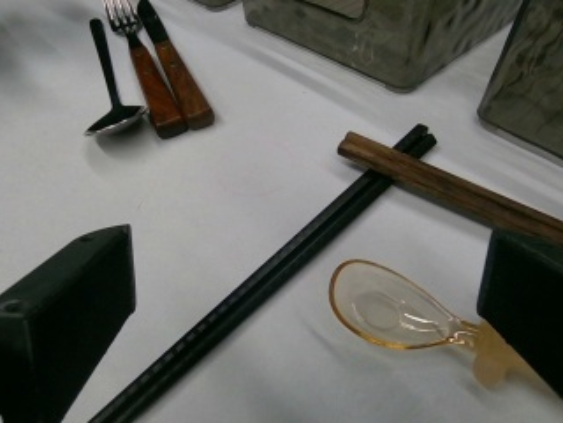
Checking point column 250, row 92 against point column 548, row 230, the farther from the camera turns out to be point column 250, row 92.
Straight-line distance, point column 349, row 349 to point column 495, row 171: 11.2 centimetres.
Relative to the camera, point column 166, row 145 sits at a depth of 20.6 centimetres.
